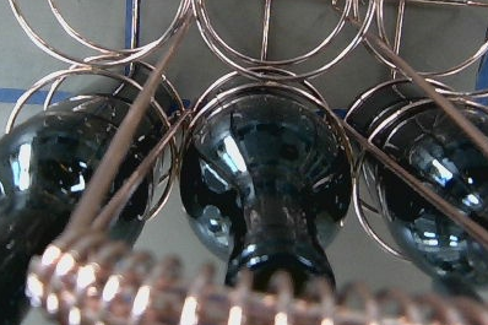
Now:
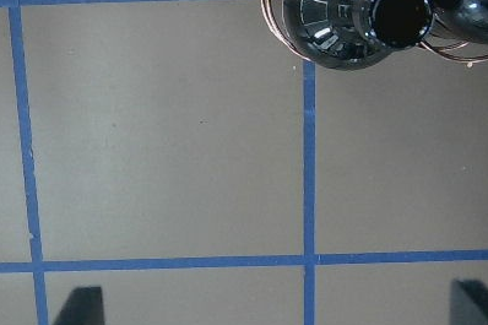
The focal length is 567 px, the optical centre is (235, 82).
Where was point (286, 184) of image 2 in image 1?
hidden
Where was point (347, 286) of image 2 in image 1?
out of view
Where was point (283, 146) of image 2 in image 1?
hidden
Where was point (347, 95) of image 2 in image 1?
[171, 229]
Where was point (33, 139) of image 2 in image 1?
out of view
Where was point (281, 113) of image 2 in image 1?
hidden
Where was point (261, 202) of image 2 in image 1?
out of view
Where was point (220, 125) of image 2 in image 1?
hidden
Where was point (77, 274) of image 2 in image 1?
out of view
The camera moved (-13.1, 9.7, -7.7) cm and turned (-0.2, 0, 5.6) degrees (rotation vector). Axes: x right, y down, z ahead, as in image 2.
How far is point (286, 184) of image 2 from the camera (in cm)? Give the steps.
In image 1: hidden, so can't triangulate
Depth ≈ 49.6 cm
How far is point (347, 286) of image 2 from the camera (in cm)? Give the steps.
In image 1: out of view, so can't triangulate
Depth ≈ 51.3 cm
